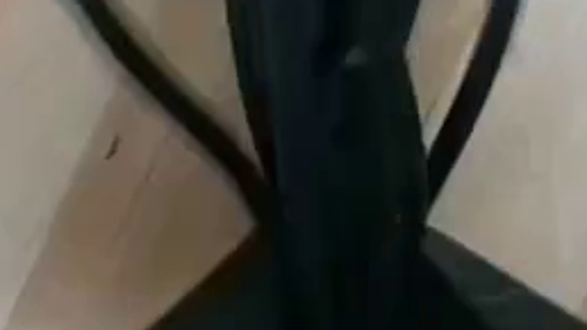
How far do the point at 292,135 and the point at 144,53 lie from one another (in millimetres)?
31

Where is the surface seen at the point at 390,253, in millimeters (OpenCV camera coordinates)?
(11, 10, 88)

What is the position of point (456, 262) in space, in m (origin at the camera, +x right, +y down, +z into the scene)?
(0.020, 0.012, 0.092)

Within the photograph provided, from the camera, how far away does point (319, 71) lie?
86 mm

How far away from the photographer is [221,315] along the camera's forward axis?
7.6 centimetres

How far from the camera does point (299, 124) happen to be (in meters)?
0.087

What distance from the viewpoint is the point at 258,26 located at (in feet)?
0.289

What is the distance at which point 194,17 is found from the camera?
10.7 centimetres

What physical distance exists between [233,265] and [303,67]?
26mm

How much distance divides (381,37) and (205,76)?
0.033 meters

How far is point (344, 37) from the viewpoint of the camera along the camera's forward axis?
0.085 m

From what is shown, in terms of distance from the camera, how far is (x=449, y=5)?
11.9 centimetres

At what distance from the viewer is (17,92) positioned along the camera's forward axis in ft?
0.333

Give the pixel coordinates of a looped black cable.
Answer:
(331, 10)

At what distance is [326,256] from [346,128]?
0.050 ft
